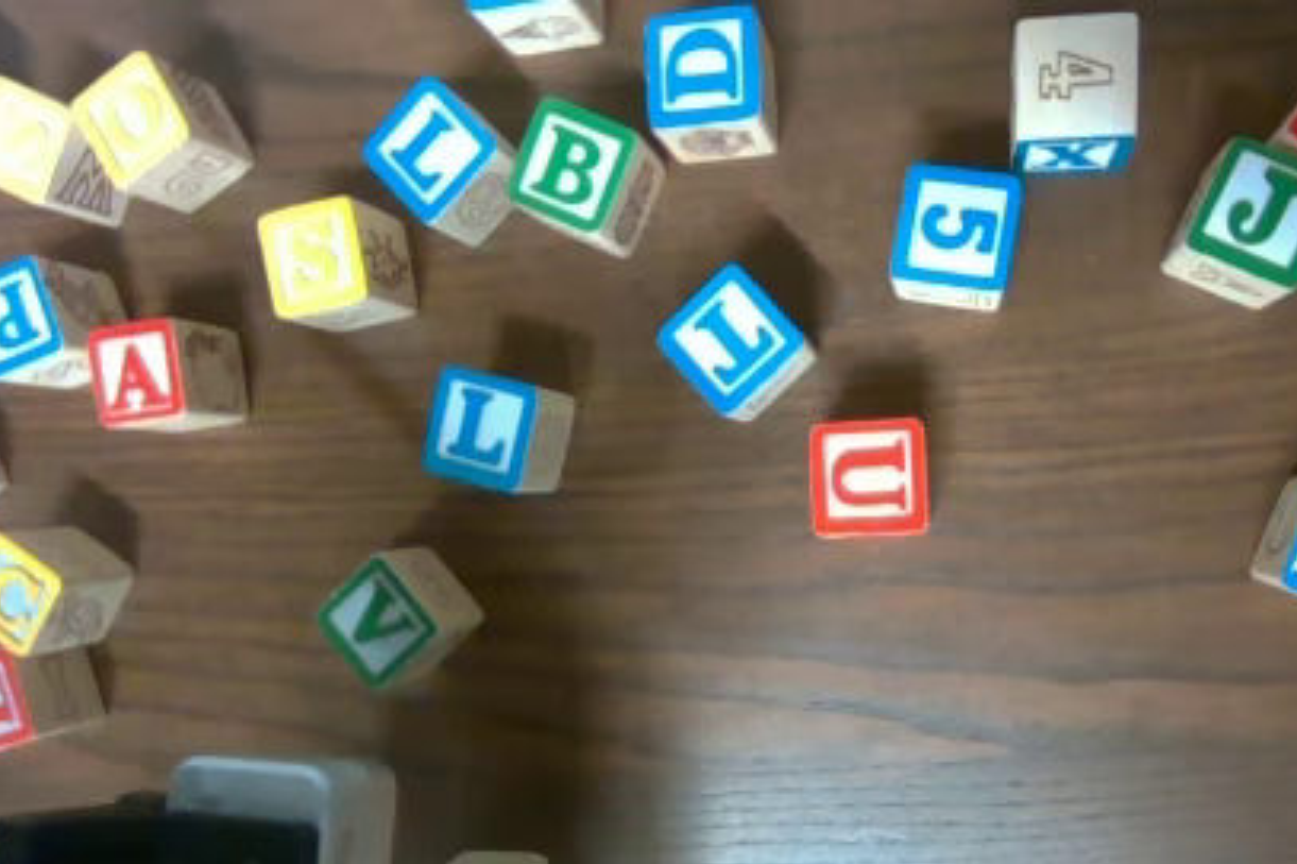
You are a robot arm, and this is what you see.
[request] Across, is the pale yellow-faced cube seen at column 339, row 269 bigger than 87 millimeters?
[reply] nope
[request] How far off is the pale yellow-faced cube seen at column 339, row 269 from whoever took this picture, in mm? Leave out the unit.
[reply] 294
